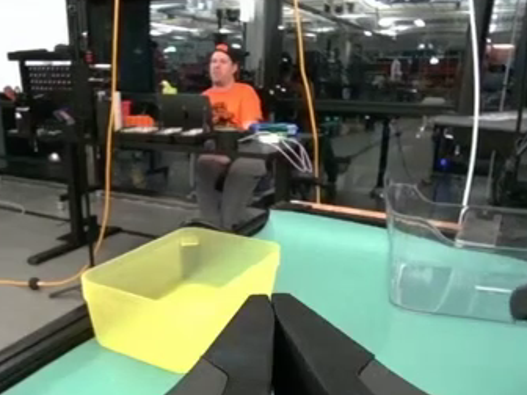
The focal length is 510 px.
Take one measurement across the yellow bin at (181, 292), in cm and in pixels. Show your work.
Real size ≈ 19.9 cm
Opposite edges: (98, 338), (279, 255)
Size in the image = √((279 - 98)² + (338 - 255)²) = 199 px
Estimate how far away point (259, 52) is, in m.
3.472
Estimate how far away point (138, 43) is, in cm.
365.2
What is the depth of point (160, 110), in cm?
258.5
